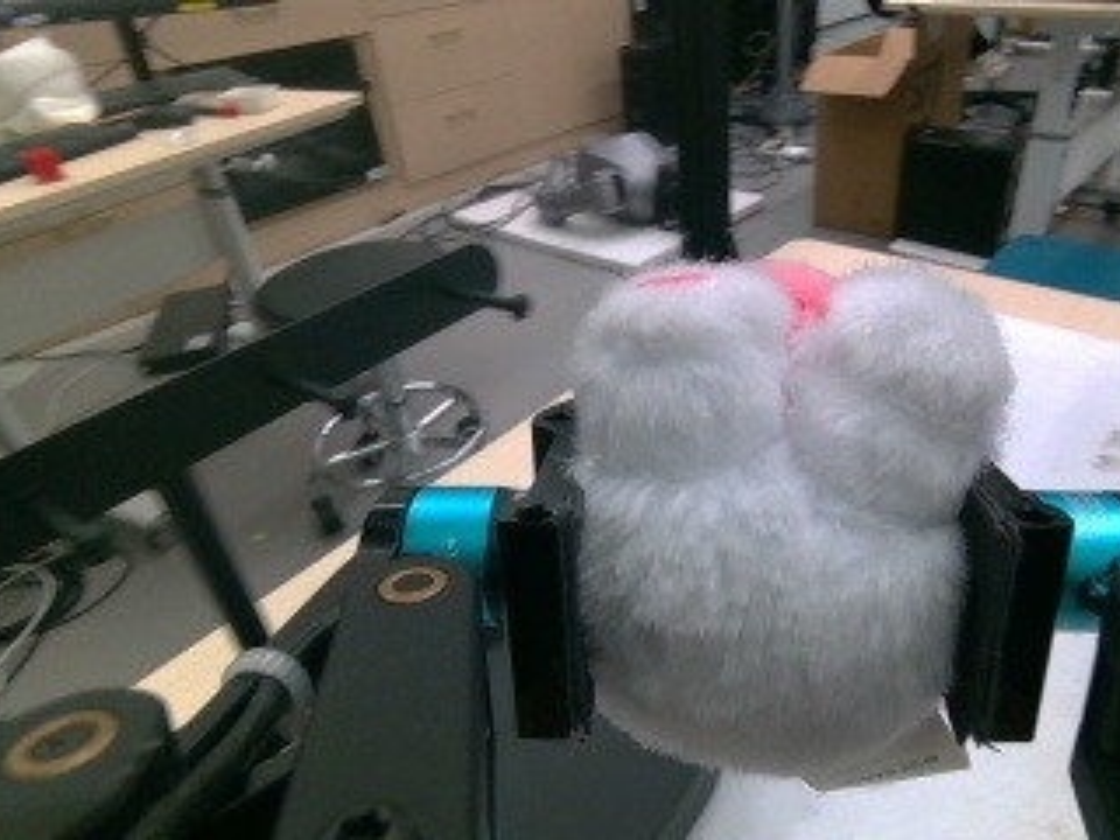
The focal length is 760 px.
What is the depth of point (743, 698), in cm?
7.5
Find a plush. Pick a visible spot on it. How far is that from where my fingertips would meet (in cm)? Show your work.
Where the fingertips would meet: pixel (745, 461), depth ≈ 11.2 cm
Plush: pixel (792, 393), depth ≈ 8.0 cm
Ahead = object depth − fingertip depth = 8.0 − 11.2 = -3.2 cm
Right of the fingertips ≈ 0.2 cm
Down from the fingertips ≈ -0.9 cm
Total distance = √(ahead² + right² + down²) = √((-3.2)² + 0.2² + (-0.9)²) = 3.3 cm
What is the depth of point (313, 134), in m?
2.463
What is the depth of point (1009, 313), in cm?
64.5
